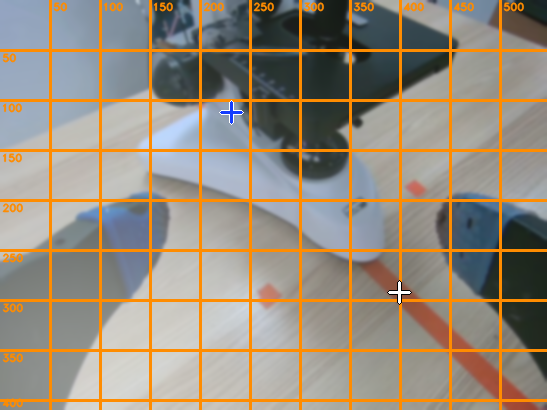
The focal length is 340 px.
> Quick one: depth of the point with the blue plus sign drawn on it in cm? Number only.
34.5
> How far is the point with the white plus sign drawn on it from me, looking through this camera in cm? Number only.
31.7
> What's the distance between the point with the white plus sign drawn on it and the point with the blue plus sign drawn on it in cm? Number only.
24.4
